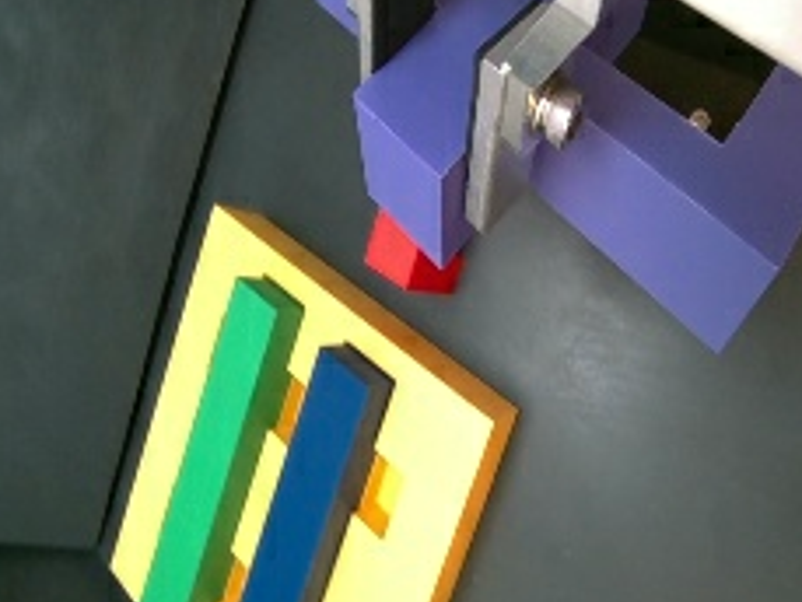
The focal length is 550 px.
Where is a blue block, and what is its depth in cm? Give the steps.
Position in the image: (330, 456)
Edges: (271, 518), (337, 539)
Apparent size = √((337 − 271)² + (539 − 518)²) = 69 px
Real size ≈ 4.0 cm
Depth = focal length × real size / apparent size = 550 × 4.0 / 69 = 31.9 cm
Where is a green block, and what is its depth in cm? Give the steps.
Position in the image: (246, 383)
Edges: (182, 468), (246, 487)
Apparent size = √((246 − 182)² + (487 − 468)²) = 67 px
Real size ≈ 4.3 cm
Depth = focal length × real size / apparent size = 550 × 4.3 / 67 = 35.3 cm
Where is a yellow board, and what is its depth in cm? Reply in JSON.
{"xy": [443, 435], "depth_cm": 30.6}
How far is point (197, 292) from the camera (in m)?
0.396
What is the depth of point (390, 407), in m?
0.321
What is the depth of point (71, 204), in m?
0.440
